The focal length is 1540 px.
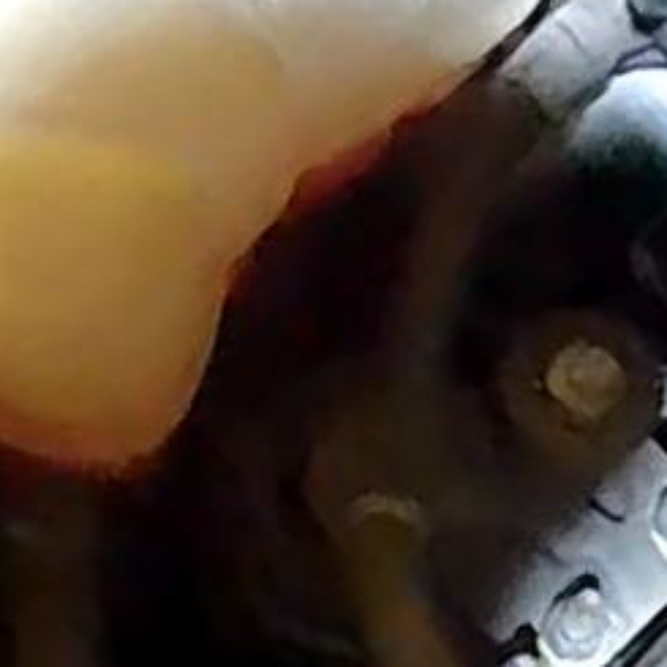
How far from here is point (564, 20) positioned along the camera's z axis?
0.474m

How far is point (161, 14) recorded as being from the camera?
377 millimetres

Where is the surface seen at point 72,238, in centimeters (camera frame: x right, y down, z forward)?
(-6.7, -2.4, 39.0)

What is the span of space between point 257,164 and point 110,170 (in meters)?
0.041

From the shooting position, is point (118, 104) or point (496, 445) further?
point (496, 445)

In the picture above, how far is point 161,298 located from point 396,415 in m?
0.086

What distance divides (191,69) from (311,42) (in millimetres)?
33

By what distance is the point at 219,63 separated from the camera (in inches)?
15.25

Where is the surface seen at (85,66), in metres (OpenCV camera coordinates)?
(-0.061, -0.066, 0.376)

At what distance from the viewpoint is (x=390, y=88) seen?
418mm

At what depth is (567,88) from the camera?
1.568 feet

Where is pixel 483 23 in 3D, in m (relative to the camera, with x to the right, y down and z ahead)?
(0.040, -0.084, 0.424)

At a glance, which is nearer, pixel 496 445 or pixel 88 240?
pixel 88 240

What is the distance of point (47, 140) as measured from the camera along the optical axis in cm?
38.0

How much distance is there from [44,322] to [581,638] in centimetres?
21.1

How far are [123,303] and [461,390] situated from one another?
113 millimetres

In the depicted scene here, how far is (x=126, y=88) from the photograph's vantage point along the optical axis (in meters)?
0.381

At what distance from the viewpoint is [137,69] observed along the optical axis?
381mm

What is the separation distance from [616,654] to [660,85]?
0.643ft

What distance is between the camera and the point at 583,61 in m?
0.475
